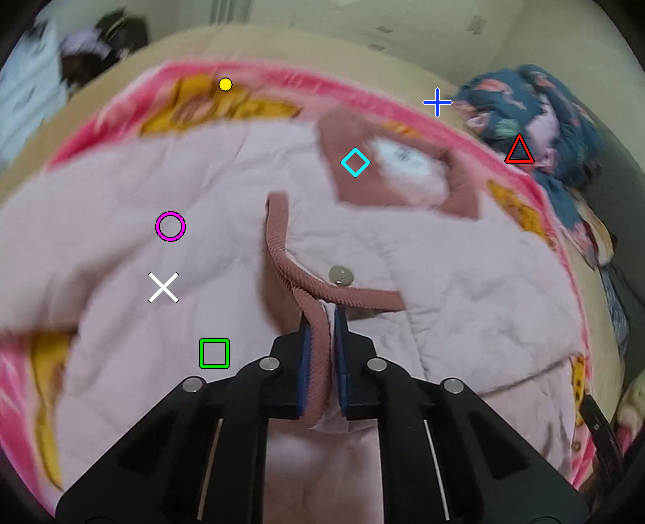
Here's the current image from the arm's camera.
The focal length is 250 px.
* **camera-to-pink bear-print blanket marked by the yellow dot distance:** 12.0 inches
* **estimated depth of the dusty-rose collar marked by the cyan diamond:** 9.4 inches
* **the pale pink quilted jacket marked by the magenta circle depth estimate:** 5.9 inches
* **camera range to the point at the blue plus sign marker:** 27.4 inches
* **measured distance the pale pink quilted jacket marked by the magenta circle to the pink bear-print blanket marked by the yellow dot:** 11.8 inches
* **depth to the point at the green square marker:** 5.0 inches
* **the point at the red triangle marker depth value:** 21.7 inches
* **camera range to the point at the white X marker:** 5.2 inches
